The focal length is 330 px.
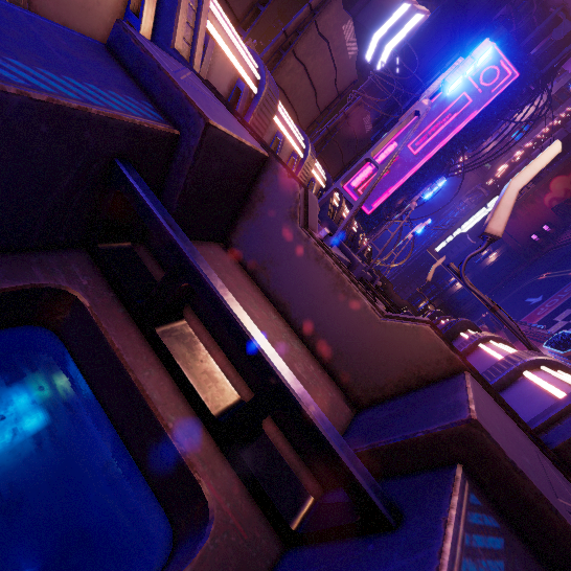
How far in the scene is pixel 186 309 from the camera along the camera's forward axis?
5.14 feet

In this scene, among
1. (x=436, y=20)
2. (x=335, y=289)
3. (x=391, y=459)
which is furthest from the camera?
(x=436, y=20)

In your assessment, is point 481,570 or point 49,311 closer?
point 481,570

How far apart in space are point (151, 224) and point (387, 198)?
2277 cm

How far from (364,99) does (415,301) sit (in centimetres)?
2993

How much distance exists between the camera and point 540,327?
13.8 m

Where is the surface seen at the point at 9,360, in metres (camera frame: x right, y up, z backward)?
(-0.98, -0.27, -1.25)

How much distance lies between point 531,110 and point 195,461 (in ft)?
174

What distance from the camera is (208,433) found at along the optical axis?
1230 mm

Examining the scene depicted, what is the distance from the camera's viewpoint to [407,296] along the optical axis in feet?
141

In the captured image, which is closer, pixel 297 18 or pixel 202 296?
pixel 202 296

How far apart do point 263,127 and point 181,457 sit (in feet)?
12.9

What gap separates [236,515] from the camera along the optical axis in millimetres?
1101

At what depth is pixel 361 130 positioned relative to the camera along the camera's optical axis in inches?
577

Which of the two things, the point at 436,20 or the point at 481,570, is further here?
the point at 436,20

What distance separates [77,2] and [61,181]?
5.66ft

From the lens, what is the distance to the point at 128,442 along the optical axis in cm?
126

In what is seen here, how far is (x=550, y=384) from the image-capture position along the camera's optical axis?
2434 mm

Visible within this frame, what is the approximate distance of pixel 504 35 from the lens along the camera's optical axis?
19321mm

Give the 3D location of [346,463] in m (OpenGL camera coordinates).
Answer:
(0.19, -0.53, -1.00)

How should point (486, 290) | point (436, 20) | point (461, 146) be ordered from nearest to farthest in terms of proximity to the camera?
point (436, 20) < point (461, 146) < point (486, 290)

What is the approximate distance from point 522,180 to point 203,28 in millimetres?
3855

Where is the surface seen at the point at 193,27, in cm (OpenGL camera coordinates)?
(-69, 197, -259)
